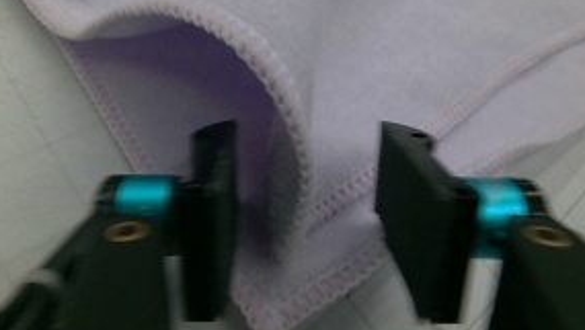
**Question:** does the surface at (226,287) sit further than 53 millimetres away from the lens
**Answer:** Yes

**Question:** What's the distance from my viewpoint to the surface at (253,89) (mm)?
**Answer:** 121 millimetres

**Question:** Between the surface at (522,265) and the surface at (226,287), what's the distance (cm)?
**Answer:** 4.7 centimetres

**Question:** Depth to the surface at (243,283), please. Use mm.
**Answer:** 87 millimetres

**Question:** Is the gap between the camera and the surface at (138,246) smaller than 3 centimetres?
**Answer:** No

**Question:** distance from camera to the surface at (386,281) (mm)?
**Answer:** 98 millimetres

